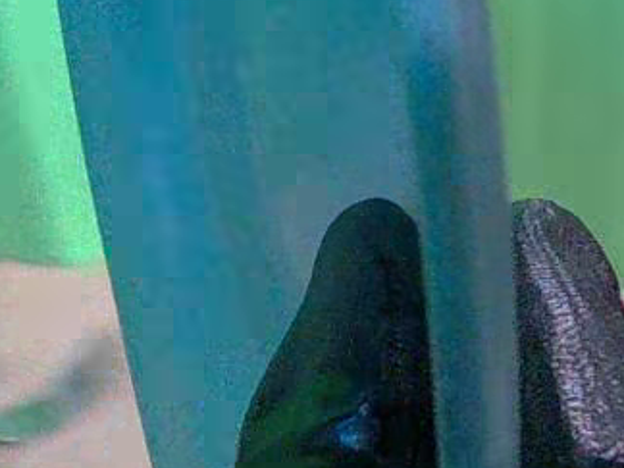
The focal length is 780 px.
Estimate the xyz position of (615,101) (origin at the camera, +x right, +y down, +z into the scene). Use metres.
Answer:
(0.133, -0.058, 0.328)

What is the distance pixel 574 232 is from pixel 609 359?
0.058ft

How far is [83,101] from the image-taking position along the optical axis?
21.1 centimetres

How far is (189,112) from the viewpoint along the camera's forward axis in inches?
7.54

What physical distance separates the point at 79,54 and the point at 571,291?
0.551 feet

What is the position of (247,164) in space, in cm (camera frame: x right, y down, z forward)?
(-1.4, -1.6, 17.6)

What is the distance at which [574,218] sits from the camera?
3.22 inches

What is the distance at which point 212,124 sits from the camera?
18.5 centimetres

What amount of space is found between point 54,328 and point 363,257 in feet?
1.26

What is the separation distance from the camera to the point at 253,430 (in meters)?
0.07

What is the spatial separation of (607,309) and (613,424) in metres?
0.01

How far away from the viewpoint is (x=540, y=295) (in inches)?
2.74

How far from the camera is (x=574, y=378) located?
63mm

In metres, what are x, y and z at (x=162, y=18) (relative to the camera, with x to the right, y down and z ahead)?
(-0.035, -0.051, 0.186)

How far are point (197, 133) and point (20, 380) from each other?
255 mm

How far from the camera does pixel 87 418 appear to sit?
1.208ft

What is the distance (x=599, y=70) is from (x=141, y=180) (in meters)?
0.21

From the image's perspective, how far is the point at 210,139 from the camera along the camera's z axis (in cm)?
18.7
